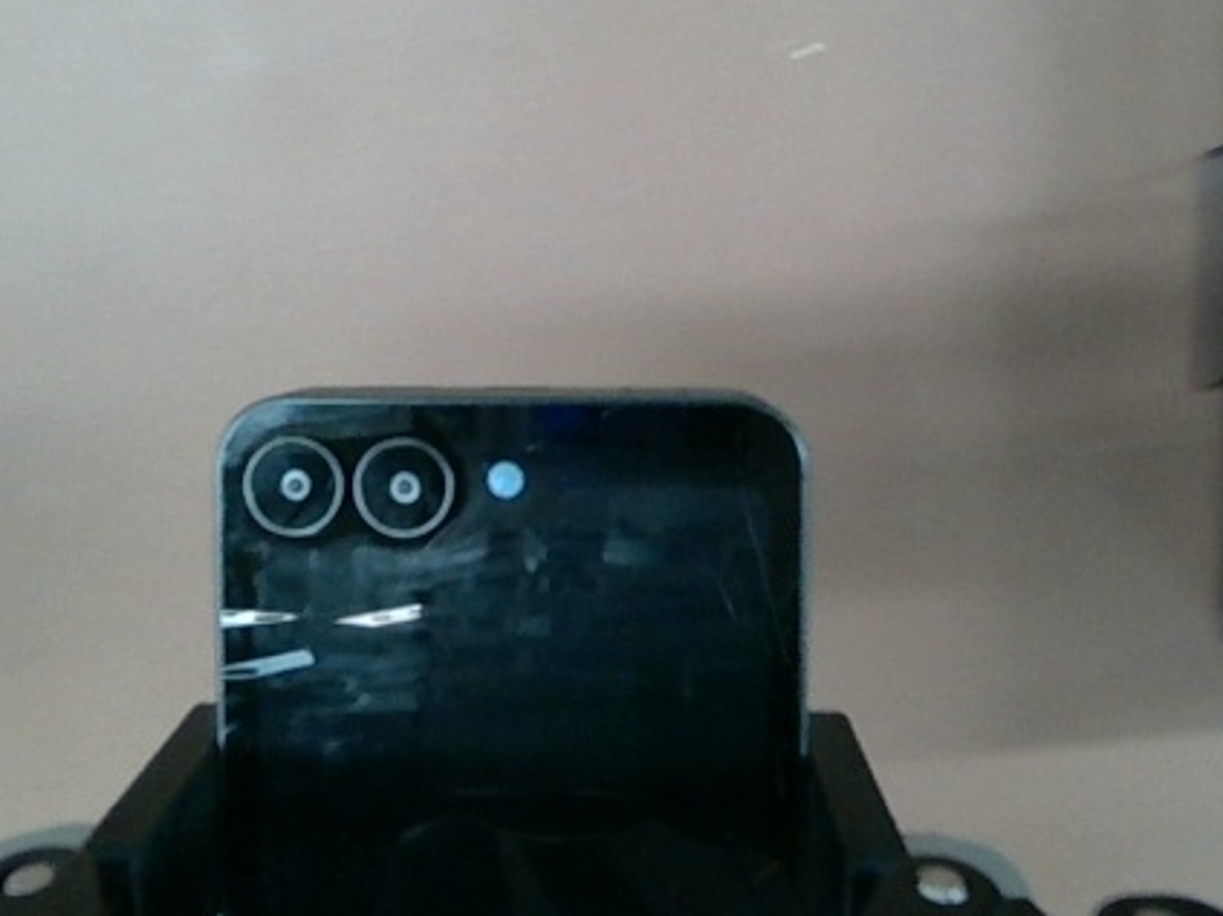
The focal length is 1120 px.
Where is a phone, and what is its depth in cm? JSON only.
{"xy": [516, 697], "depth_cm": 13.5}
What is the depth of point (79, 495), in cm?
40.9
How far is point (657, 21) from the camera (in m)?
0.391
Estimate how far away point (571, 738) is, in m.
0.135
